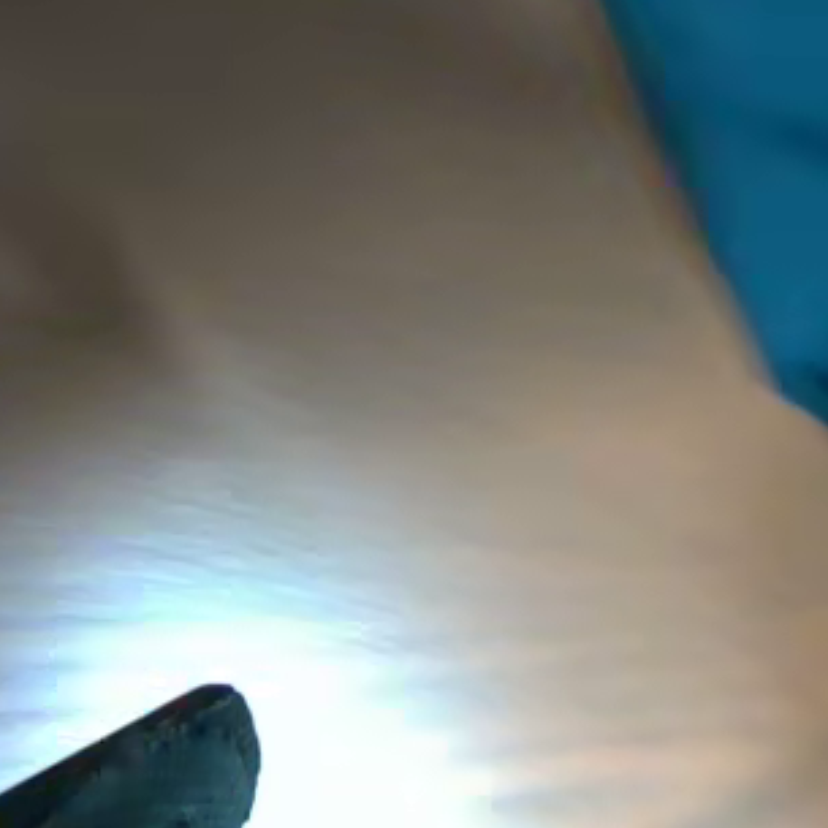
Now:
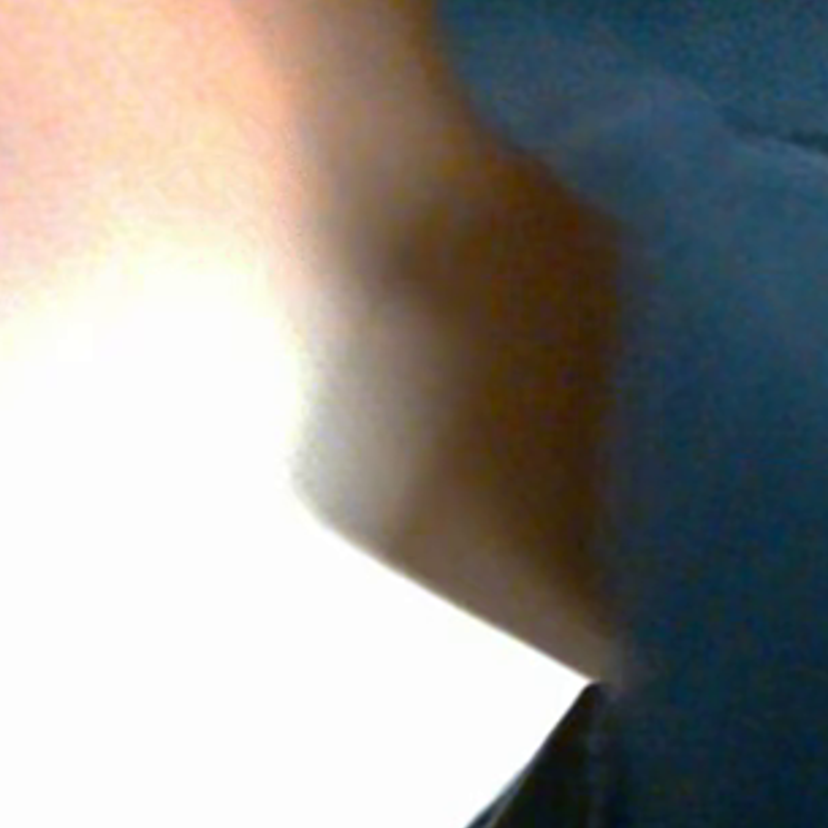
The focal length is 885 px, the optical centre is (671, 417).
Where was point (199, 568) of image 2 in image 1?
out of view
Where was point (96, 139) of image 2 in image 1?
out of view
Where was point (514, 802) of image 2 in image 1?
on the gripper
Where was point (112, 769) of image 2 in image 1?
out of view
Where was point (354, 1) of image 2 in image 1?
out of view
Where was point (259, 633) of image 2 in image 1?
out of view
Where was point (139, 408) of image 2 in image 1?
out of view
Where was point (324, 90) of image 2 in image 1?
out of view
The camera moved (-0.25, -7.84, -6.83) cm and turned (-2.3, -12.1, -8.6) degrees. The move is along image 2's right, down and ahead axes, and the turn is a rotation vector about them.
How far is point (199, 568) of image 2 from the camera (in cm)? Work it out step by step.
Match in image 1: out of view, so can't triangulate
Depth ≈ 19.4 cm
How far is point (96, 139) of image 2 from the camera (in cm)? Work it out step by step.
Match in image 1: out of view, so can't triangulate
Depth ≈ 17.0 cm
